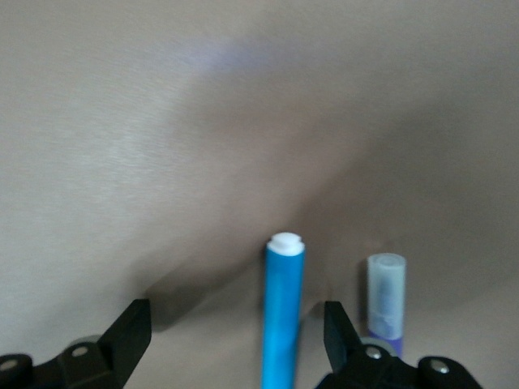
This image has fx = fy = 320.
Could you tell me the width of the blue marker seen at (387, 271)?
1.5 centimeters
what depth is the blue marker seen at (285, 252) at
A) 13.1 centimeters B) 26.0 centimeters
A
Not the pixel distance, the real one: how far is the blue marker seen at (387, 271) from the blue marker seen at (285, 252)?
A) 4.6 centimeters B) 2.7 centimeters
A
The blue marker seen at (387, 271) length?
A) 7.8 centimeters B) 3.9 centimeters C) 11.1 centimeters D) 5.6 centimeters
B
